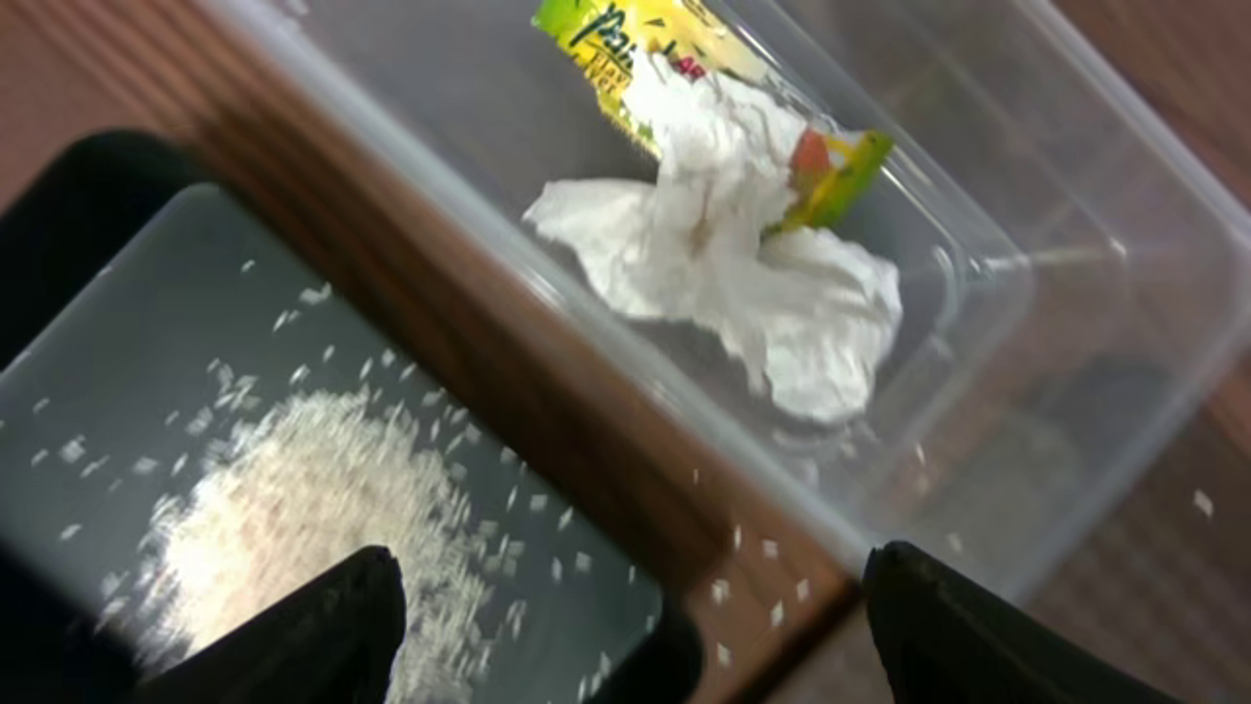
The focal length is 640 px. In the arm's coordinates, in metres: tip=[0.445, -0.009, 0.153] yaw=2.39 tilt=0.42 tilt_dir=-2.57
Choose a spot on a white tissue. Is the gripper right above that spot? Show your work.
White tissue: at (792, 296)
Spot straight below the gripper: (583, 419)
Error right in the image ~ 0.071 m
Error up in the image ~ 0.049 m
Image right, in the arm's axes = (cos(yaw), sin(yaw)) = (cos(2.39), sin(2.39)) = (-0.731, 0.683)
Image up, in the arm's axes = (-sin(yaw), cos(yaw)) = (-0.683, -0.731)
Move = error right * image right + error up * image up = 0.071 * (-0.731, 0.683) + 0.049 * (-0.683, -0.731) = (-0.085, 0.013) m
New position = tip + move = (0.445, -0.009) + (-0.085, 0.013) = (0.360, 0.004) m
Length of the move = sqrt((-0.085)**2 + 0.013**2) = 0.086 m
Lined up (within 0.02 m)? 0.086 >= 0.02, so no
